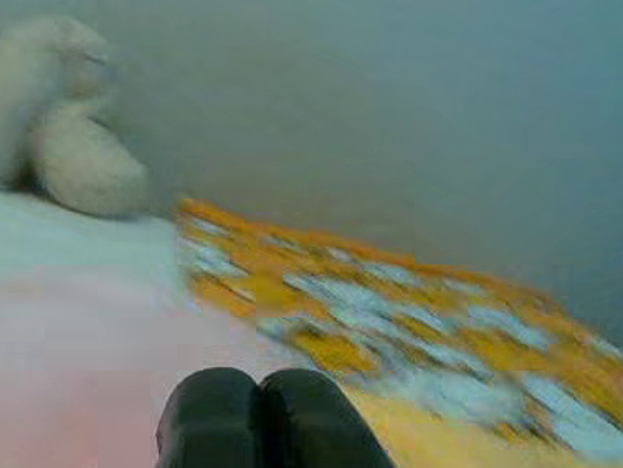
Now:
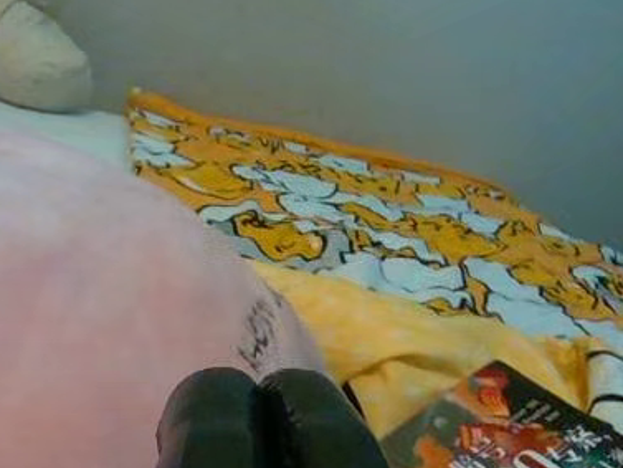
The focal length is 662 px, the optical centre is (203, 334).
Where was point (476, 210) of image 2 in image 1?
[524, 321]
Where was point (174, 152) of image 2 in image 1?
[227, 261]
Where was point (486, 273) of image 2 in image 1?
[541, 389]
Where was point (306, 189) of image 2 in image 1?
[355, 299]
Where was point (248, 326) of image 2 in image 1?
hidden
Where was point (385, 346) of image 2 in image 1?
out of view
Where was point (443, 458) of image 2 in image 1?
out of view
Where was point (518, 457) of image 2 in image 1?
out of view
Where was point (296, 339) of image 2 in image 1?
out of view
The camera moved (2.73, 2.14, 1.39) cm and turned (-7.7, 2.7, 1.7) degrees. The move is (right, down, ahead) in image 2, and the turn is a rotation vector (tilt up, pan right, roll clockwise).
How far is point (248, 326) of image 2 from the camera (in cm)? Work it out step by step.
Same point in image 1: hidden, so can't triangulate
Depth: about 26.3 cm
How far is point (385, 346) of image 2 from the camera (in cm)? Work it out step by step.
Same point in image 1: out of view, so can't triangulate
Depth: about 42.7 cm
